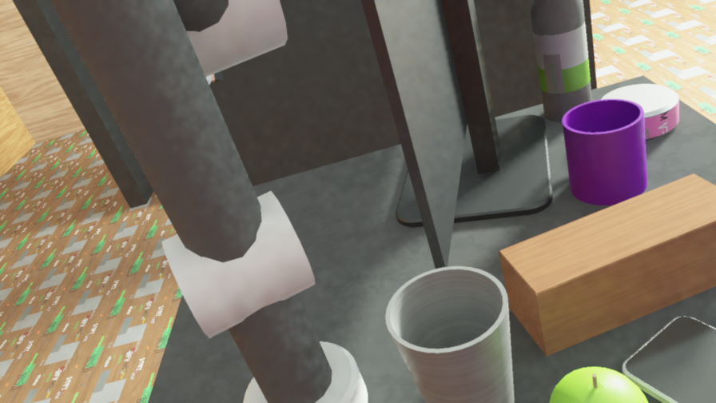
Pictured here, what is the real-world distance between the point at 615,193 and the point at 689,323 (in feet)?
0.577

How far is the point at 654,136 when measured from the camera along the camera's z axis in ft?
2.162

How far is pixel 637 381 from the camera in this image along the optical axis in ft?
1.334

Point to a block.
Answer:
[614,265]

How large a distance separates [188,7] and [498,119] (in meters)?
0.535

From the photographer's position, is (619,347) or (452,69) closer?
(619,347)

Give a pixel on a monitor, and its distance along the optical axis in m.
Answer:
(438, 114), 0.506 m

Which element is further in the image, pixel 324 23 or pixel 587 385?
pixel 324 23

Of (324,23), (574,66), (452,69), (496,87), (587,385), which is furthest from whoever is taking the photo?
(496,87)

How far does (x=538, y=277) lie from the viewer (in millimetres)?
436

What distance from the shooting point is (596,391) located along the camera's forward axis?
13.90 inches

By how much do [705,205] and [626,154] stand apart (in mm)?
119

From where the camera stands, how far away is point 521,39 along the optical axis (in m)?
0.978

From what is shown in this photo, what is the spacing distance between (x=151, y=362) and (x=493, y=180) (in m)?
1.314

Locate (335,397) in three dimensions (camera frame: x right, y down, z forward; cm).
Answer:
(-1.7, 14.3, 43.3)

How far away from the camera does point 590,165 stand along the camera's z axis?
0.573m

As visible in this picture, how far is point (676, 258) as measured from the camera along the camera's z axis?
0.440 metres

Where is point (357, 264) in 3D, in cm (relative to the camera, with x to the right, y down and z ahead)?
(0.0, 6.6, 62.4)

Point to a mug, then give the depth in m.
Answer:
[606, 154], 0.559 m

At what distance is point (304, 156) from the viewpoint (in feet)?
3.489
